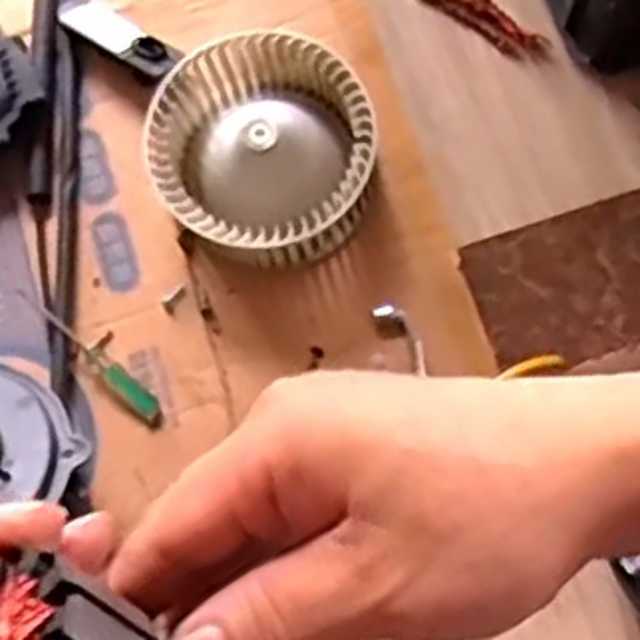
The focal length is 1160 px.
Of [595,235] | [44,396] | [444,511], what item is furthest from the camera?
[595,235]

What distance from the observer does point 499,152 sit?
32.36 inches

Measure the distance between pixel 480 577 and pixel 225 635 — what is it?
0.208 ft

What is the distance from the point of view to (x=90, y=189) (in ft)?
2.635

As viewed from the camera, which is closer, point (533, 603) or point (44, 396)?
point (533, 603)

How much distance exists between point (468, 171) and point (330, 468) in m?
0.567

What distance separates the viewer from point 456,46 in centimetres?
84.2

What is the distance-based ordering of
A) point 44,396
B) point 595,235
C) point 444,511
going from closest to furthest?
1. point 444,511
2. point 44,396
3. point 595,235

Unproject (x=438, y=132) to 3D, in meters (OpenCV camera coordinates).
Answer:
(0.085, -0.135, 0.822)

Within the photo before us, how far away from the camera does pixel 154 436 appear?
0.755 m

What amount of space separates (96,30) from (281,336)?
9.83 inches

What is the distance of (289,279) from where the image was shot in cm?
78.2

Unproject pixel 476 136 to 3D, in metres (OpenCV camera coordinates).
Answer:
(0.112, -0.132, 0.824)

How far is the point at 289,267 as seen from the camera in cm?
78.2

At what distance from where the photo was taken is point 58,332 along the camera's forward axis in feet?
2.511

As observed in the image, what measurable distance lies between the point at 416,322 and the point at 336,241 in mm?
78

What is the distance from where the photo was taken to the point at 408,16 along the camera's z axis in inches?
33.43

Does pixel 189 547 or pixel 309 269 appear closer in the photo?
pixel 189 547

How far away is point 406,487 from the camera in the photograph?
0.265 m

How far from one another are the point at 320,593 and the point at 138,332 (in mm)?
513

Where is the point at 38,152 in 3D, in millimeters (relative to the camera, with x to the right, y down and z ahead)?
(-193, -116, 809)

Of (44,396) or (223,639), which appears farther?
(44,396)

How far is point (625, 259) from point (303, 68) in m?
0.260
